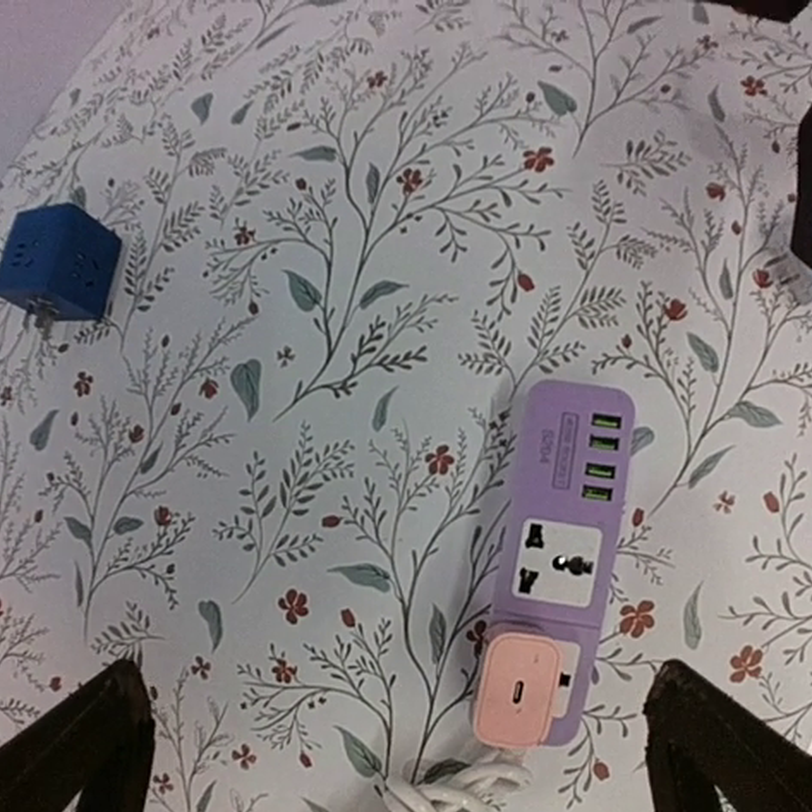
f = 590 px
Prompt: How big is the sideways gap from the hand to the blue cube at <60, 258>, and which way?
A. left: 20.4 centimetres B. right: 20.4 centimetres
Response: A

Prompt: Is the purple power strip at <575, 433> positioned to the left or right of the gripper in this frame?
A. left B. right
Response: B

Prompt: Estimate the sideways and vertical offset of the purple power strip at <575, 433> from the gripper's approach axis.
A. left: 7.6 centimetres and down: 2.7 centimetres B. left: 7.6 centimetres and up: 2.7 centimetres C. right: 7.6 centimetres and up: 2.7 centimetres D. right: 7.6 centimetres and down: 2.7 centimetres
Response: D

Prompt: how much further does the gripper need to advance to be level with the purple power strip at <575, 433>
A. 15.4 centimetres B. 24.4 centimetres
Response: A

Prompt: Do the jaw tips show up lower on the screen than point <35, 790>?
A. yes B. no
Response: B

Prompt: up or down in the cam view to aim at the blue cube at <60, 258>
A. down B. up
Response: B

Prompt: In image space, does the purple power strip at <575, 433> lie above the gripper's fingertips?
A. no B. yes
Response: B

